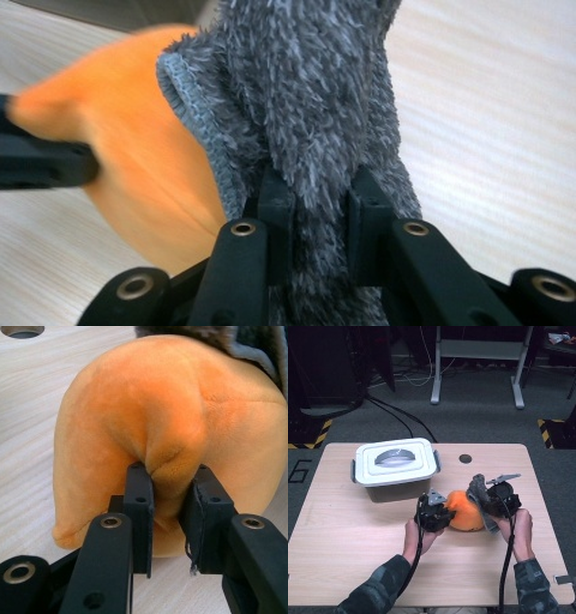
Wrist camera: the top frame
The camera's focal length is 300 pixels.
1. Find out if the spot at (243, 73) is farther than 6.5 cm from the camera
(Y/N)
Y
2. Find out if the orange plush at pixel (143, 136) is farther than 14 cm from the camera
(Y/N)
N
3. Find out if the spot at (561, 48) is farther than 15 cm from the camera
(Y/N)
Y
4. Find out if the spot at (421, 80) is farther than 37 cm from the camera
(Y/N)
N
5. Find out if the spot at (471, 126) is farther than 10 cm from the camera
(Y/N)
Y
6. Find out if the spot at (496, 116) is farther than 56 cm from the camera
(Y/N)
N
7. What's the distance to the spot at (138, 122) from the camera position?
About 9.7 cm
